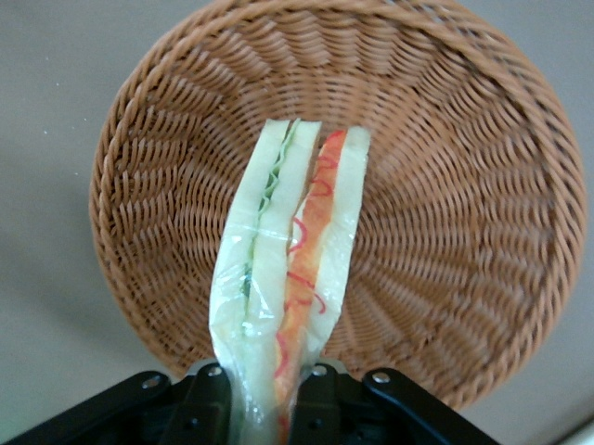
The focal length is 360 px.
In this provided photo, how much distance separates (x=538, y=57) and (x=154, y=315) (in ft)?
0.99

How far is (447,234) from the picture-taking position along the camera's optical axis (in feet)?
0.79

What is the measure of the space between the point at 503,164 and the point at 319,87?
0.390ft

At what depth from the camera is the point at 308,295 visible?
12.3 cm

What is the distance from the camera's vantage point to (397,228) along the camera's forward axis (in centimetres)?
24.7

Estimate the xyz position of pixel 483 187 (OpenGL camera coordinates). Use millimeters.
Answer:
(118, 26, -231)

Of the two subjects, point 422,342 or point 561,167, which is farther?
point 422,342

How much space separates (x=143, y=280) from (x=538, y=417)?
338 mm

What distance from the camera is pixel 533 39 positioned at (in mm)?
212

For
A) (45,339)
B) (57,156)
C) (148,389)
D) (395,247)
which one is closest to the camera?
(148,389)

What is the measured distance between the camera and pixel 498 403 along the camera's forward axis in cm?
30.1

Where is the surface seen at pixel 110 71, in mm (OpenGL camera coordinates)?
(-132, 109, -251)

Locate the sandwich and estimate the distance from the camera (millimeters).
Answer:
(292,279), 124 millimeters

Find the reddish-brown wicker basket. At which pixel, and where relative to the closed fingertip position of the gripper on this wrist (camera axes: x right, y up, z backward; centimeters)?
(436, 185), offset (10.1, 7.9, -7.0)

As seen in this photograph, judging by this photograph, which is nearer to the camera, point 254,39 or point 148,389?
point 148,389

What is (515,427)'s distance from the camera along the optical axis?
0.31 metres

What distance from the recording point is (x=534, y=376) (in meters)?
0.29

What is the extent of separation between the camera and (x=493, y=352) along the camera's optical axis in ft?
0.75

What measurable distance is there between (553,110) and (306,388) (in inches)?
6.79
